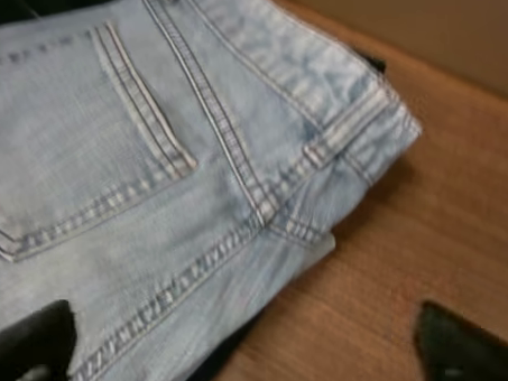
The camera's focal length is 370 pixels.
Q1. How far do I shift left or right to line up with the back pocket @ (36, 156)?
(A) 117 millimeters to the right
(B) 117 millimeters to the left
A1. B

Q2. How much reach is still needed along the approach axis to get level with the back pocket @ (36, 156)?
(A) 220 millimeters
(B) 117 millimeters
A2. B

